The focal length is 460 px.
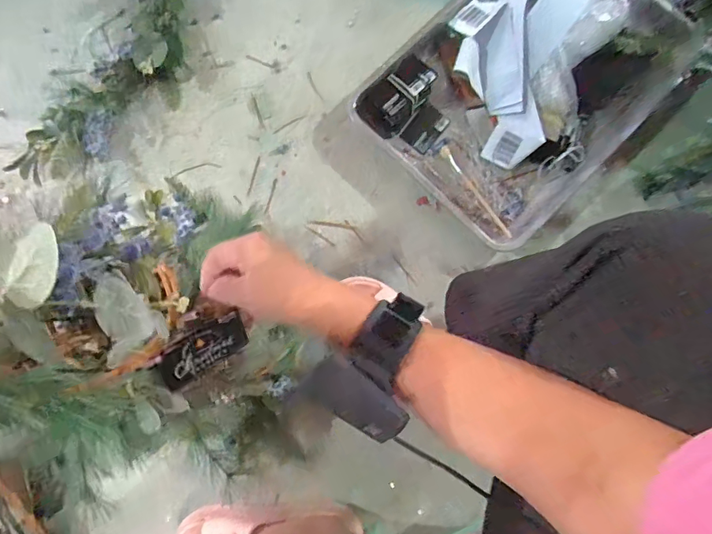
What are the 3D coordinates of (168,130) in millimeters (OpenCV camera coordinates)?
(-311, -226, 735)

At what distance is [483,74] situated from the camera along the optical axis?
0.721m

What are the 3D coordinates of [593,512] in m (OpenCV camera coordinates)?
(0.128, 0.132, 0.257)

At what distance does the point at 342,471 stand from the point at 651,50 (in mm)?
834

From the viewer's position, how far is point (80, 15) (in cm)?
77.0

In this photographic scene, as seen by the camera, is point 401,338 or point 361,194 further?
point 361,194

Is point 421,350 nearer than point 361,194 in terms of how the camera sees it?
Yes

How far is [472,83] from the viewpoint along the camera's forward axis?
712mm

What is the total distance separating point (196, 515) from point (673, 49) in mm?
978

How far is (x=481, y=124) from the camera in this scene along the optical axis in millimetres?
725

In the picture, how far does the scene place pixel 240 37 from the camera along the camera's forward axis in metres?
0.758

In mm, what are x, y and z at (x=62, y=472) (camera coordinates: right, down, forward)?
(-416, 289, 650)

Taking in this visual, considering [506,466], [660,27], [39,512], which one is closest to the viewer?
[506,466]

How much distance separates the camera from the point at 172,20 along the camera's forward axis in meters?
0.730

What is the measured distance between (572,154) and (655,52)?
230 millimetres

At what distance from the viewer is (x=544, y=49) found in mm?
694

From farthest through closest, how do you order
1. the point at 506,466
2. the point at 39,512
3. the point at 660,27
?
the point at 660,27 → the point at 39,512 → the point at 506,466

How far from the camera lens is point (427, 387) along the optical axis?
305 mm

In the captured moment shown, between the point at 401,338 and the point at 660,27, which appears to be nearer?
the point at 401,338

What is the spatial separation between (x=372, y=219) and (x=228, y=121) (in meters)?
0.289

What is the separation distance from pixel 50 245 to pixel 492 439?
274mm

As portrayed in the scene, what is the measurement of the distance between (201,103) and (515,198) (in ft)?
1.746

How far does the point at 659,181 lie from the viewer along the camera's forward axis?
767mm
